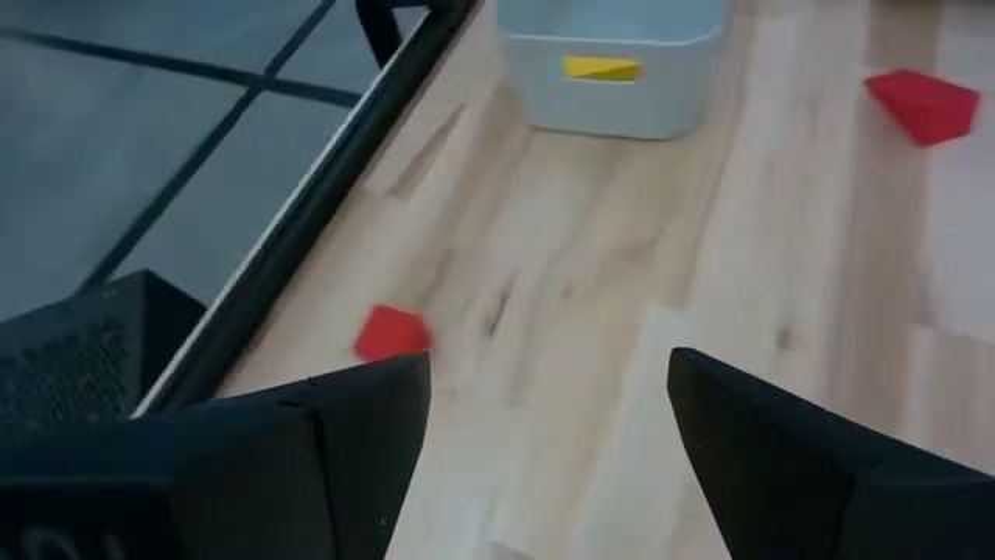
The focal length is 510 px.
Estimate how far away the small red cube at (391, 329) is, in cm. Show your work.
True size ≈ 3.7 cm
Edge pixels: (358, 335), (424, 324)
Size in pixels = √((424 - 358)² + (335 - 324)²) = 67 px
Distance from the camera = focal length × true size / size in pixels = 510 × 3.7 / 67 = 28.2 cm
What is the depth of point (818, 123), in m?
0.330
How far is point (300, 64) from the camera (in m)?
1.983
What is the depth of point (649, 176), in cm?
33.4
